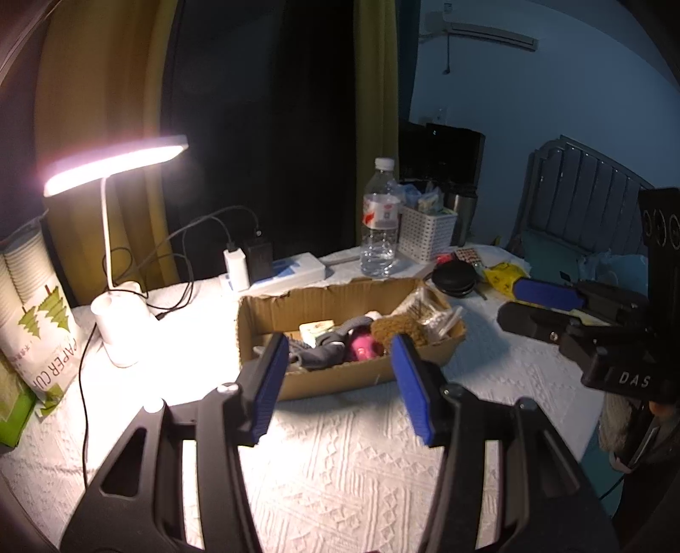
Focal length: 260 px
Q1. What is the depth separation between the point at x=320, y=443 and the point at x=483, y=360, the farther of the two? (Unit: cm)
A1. Looks like 9.6 centimeters.

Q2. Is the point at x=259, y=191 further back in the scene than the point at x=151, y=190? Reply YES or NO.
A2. YES.

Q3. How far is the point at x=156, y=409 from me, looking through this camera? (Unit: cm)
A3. 6.1 centimeters, roughly.

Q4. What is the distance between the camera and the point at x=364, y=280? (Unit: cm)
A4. Its depth is about 36.2 centimeters.

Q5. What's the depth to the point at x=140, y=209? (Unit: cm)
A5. 41.4 centimeters from the camera.

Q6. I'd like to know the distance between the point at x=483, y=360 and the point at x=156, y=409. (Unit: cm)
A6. Around 38.2 centimeters.

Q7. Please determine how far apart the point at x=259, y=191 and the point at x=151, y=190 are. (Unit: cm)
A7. About 47.8 centimeters apart.

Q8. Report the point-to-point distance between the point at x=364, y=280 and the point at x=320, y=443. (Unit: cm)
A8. It comes to 22.0 centimeters.

